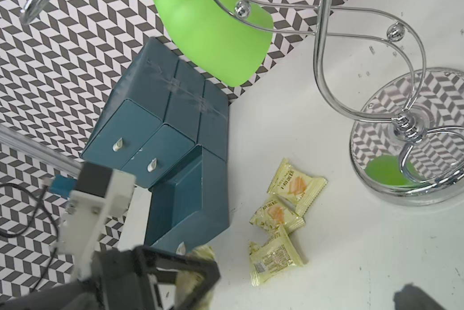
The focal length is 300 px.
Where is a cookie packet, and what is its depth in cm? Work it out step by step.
Location: (276, 256)
Endpoints: (249, 264), (292, 244)
Span in pixels = √((292 - 249)² + (264 - 244)²) = 47 px
Actual span ≈ 6.2 cm
Depth = focal length · actual span / span in pixels = 300 · 6.2 / 47 = 39.6 cm
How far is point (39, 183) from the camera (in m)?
0.894
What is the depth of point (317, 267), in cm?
33.2
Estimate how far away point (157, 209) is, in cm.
62.6
